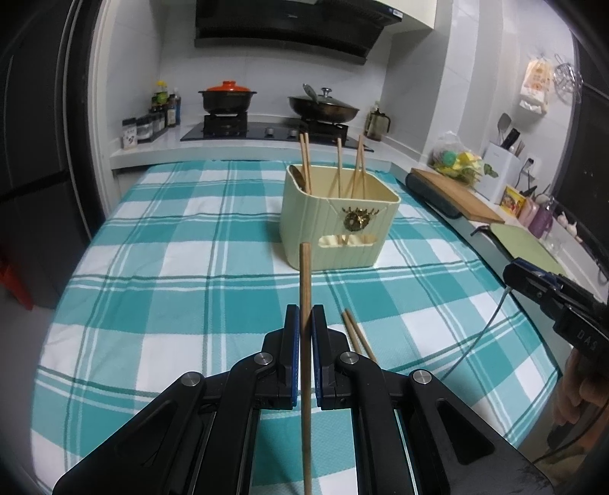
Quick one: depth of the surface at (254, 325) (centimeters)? 27 centimeters.
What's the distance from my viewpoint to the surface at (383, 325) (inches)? 12 inches.
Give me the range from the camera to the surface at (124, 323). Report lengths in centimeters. 22 centimeters.
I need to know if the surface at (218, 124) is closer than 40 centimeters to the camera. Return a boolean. False
